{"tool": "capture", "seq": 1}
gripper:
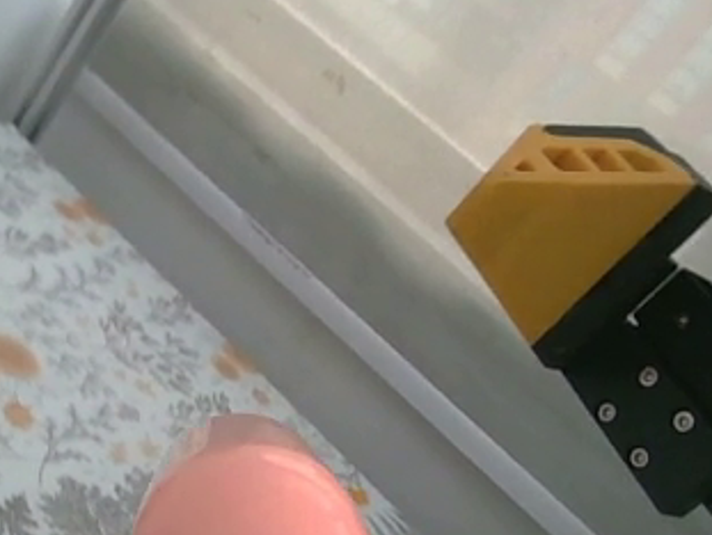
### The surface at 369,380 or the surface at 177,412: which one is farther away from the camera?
the surface at 369,380

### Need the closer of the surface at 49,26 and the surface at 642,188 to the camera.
the surface at 642,188

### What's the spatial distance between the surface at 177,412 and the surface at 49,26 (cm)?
45.3 centimeters

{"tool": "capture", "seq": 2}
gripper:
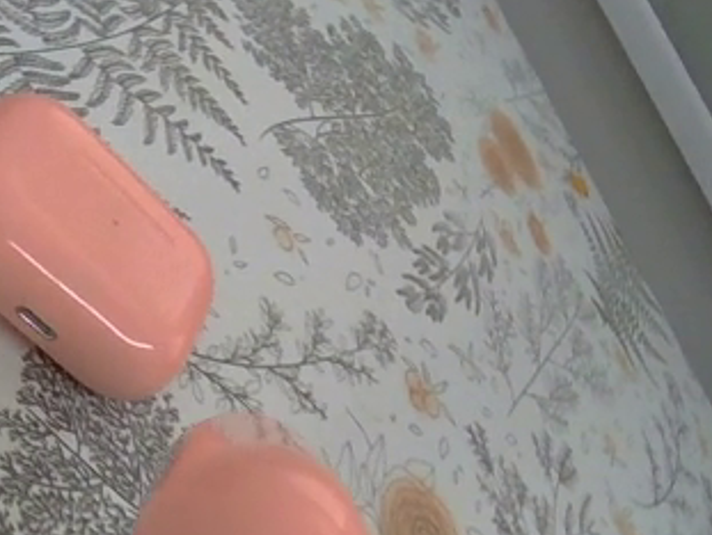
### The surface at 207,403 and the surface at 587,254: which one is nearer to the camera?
the surface at 207,403

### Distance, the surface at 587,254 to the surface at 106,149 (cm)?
37.0 centimeters

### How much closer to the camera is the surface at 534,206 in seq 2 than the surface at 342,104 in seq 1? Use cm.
39.0 centimeters

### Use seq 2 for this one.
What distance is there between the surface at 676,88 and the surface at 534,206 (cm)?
26.3 centimeters

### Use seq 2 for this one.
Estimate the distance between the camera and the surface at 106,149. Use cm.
17.6 centimeters

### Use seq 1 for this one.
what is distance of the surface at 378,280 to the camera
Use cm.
85.4 centimeters

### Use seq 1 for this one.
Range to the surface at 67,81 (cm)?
88.3 centimeters

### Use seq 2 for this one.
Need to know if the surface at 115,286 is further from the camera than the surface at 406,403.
nope

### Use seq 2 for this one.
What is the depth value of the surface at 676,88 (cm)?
67.1 centimeters

